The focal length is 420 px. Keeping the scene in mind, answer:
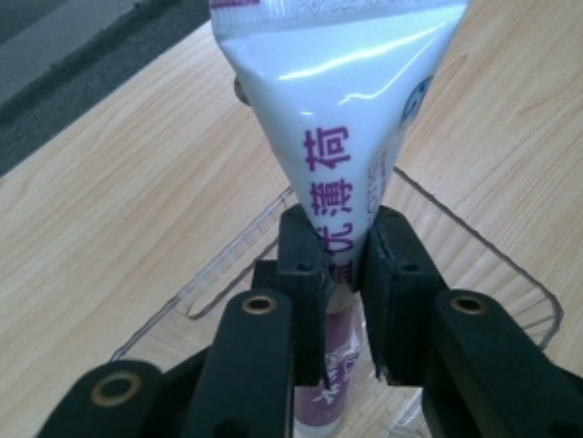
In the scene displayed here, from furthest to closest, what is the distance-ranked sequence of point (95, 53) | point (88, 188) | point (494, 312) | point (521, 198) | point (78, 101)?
point (95, 53) > point (78, 101) > point (88, 188) > point (521, 198) > point (494, 312)

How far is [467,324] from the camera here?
0.218 ft

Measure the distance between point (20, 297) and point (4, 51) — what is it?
127.0cm

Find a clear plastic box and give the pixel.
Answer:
(506,274)

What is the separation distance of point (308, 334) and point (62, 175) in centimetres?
26.6

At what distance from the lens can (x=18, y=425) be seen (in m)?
0.221

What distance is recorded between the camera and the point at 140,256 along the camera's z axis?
25.7 cm

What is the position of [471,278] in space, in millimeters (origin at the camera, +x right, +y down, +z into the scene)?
(102, 33, 236)

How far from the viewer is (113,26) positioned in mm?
1220

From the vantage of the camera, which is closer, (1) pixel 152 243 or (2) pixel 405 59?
(2) pixel 405 59

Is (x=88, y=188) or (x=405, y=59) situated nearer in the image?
(x=405, y=59)

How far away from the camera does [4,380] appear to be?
0.231 meters

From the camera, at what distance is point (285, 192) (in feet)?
0.880

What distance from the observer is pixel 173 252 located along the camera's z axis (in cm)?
25.7

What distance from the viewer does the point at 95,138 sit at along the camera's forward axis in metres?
0.298

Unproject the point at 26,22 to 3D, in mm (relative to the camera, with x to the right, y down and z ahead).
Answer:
(-792, -587, 1249)

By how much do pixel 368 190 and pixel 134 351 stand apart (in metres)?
0.196

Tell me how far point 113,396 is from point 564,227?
26.6 centimetres
